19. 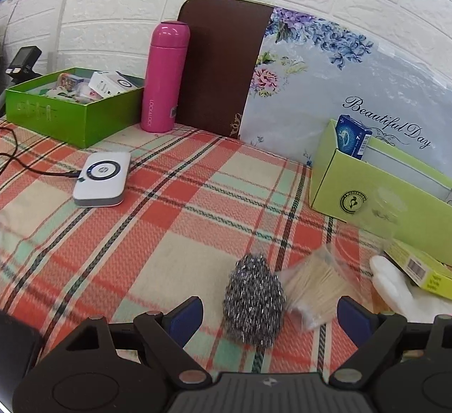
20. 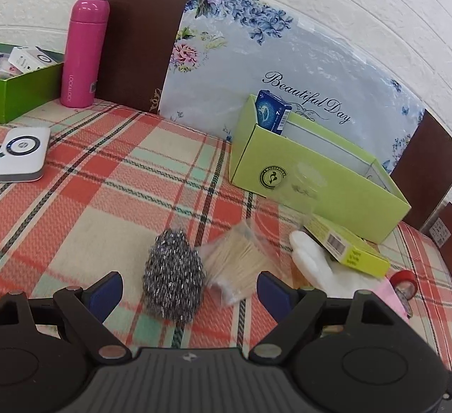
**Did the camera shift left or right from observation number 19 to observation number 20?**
Right

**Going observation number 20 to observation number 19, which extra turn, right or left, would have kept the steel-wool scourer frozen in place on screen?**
Right

